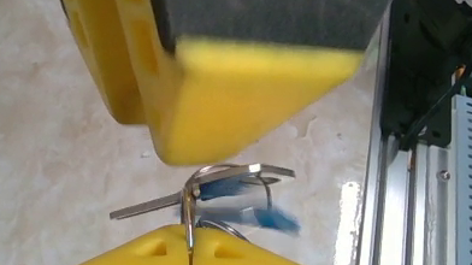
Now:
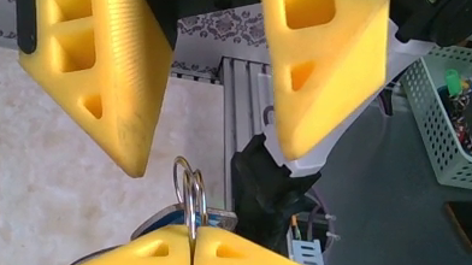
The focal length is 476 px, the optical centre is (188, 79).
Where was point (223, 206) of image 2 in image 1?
[376, 46]
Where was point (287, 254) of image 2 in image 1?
[448, 107]
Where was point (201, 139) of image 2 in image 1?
out of view
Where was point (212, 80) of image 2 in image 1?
out of view
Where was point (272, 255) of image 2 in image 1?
on the gripper
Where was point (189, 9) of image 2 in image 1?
moved
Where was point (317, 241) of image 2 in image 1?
out of view
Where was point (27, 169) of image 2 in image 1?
out of view
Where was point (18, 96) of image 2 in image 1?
out of view
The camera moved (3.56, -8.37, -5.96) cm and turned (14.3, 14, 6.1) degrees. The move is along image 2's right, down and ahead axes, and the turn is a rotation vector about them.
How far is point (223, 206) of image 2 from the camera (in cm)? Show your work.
Same point in image 1: (376, 46)
Lens distortion: small
Corrected for the turn = (376, 46) rotated by (-14.3, -14, -6.1) degrees = (254, 152)
Shift in y = 152 - 206 = -54 px
Pixels from centre = 152 - 79 = 73 px
Depth = (focal length * move down - pixels from centre * move ahead) / shift = (476 * (-8.37) - 73 * (-5.96)) / (-54) = (-3984.12 - (-435.08)) / (-54) = -3549.04 / (-54) = 65.7 cm
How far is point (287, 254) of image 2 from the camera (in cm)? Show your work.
Same point in image 1: (448, 107)
Lens distortion: small
Corrected for the turn = (448, 107) rotated by (-14.3, -14, -6.1) degrees = (326, 201)
Shift in y = 201 - 254 = -53 px
Pixels from centre = 201 - 79 = 122 px
Depth = (focal length * move down - pixels from centre * move ahead) / shift = (476 * (-8.37) - 122 * (-5.96)) / (-53) = (-3984.12 - (-727.12)) / (-53) = -3257 / (-53) = 61.5 cm
